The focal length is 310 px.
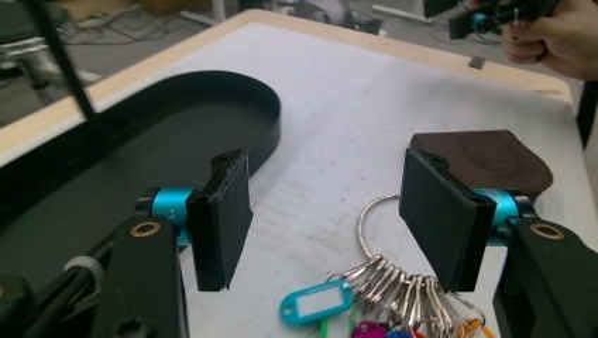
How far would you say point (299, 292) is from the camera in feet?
0.651

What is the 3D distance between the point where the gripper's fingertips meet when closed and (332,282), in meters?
0.114

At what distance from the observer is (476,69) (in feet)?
1.576

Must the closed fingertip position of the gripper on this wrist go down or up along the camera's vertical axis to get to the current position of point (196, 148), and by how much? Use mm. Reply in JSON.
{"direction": "up", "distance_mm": 25}

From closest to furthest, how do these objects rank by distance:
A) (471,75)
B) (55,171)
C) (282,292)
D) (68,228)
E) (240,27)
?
(282,292) → (68,228) → (55,171) → (471,75) → (240,27)

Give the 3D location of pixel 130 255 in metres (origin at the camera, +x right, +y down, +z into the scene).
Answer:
(-0.034, 0.018, 0.061)

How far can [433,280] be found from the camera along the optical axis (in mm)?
208

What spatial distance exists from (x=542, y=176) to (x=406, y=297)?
0.163 meters

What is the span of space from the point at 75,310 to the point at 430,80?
448 mm

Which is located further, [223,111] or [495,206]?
[223,111]

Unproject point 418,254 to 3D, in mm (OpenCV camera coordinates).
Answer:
(90, 65, 227)

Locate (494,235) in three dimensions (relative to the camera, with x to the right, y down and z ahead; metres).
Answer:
(0.050, 0.018, 0.078)

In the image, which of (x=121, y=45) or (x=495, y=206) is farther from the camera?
(x=121, y=45)

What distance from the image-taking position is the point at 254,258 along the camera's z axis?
8.65 inches

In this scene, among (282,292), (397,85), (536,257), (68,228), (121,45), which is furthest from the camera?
(121,45)

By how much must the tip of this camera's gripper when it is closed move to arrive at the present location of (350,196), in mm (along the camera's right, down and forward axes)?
(35, 18, 153)

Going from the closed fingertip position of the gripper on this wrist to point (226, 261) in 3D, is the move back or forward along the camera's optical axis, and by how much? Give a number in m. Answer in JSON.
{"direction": "back", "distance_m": 0.032}

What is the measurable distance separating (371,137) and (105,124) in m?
0.265

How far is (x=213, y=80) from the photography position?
354mm

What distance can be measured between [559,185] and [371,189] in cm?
18.3

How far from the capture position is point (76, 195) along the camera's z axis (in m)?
0.254

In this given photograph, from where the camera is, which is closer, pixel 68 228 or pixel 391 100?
pixel 68 228

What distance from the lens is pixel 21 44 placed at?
758 millimetres

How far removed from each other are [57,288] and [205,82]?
12.60 inches

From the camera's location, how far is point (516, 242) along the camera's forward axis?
6.8 cm

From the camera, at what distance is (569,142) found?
13.20 inches

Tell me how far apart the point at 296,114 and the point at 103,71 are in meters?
1.713
